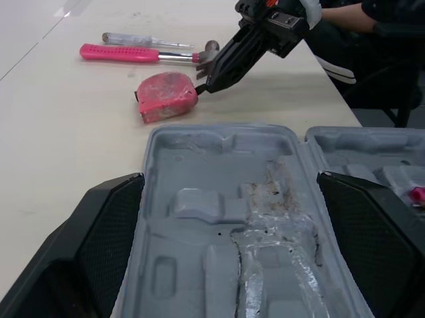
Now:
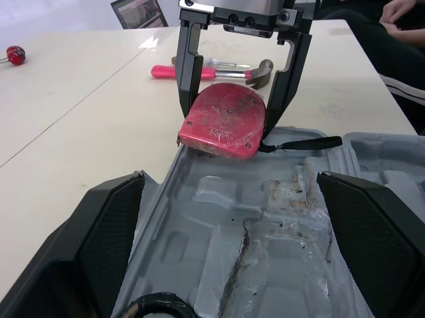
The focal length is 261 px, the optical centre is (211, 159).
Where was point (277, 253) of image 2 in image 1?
[269, 263]
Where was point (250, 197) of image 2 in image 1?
[231, 206]
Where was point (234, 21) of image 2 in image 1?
moved
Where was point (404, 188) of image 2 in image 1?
hidden
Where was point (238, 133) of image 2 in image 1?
moved
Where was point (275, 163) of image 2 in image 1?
[247, 163]
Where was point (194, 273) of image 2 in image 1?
[194, 302]
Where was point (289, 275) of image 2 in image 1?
[286, 284]
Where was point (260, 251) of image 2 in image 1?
[253, 264]
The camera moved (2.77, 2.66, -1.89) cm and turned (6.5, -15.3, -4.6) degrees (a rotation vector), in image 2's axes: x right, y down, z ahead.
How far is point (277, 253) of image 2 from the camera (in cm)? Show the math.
Match in image 1: (269, 263)
Lens distortion: small
With the camera's turn undone = (269, 263) rotated by (-6.5, 15.3, 4.6) degrees = (343, 321)
Disparity in y = 321 − 253 = 68 px
Pixels from centre = 321 − 159 = 162 px
Depth = (focal length × move down − pixels from centre × move ahead) / disparity = (261 × 2.66 − 162 × (-1.89)) / 68 = (694.26 − (-306.18)) / 68 = 1000.44 / 68 = 14.7 cm
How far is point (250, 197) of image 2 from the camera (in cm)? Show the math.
Match in image 1: (231, 206)
Lens distortion: small
With the camera's turn undone = (231, 206) rotated by (-6.5, 15.3, 4.6) degrees = (300, 246)
Disparity in x = 300 − 250 = 50 px
Pixels from centre = 300 − 211 = 89 px
Depth = (focal length × move right − pixels from centre × move ahead) / disparity = (261 × 2.77 − 89 × (-1.89)) / 50 = (722.97 − (-168.21)) / 50 = 891.18 / 50 = 17.8 cm
